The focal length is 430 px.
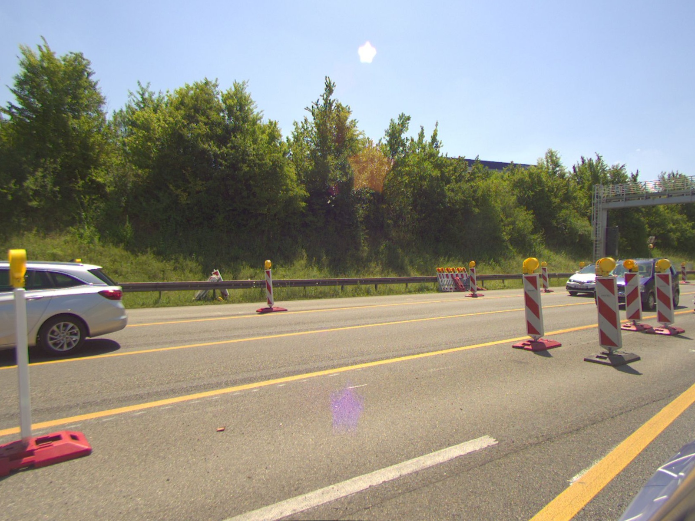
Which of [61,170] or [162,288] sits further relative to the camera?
[61,170]

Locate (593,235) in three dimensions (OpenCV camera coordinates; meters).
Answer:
(23.12, -2.23, 41.87)

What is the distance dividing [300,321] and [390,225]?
21171 millimetres

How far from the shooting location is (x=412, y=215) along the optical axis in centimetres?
3104

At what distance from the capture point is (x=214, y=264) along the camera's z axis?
19901mm

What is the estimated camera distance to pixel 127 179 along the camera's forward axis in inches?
896

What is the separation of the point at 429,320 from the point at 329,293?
8.33m

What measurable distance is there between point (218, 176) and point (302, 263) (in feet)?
20.7

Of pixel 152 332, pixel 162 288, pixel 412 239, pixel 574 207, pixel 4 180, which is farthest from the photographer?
pixel 574 207

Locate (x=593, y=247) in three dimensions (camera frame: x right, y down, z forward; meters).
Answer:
(24.10, -1.25, 43.63)

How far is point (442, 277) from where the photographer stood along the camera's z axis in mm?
22638

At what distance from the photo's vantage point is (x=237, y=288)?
18.3 meters

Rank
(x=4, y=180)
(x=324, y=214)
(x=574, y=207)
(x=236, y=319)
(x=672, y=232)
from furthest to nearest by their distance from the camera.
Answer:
(x=672, y=232)
(x=574, y=207)
(x=324, y=214)
(x=4, y=180)
(x=236, y=319)

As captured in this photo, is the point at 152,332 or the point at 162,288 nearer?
the point at 152,332

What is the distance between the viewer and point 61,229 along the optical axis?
19.0 m

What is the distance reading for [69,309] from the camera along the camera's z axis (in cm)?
668

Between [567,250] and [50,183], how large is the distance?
3914 cm

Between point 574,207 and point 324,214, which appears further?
point 574,207

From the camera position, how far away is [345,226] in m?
27.8

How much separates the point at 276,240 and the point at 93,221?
9.18 m

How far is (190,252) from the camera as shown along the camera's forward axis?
2073cm

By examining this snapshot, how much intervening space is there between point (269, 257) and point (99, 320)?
51.4 ft

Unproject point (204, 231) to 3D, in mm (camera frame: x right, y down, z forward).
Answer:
(-7375, -1434, 21825)
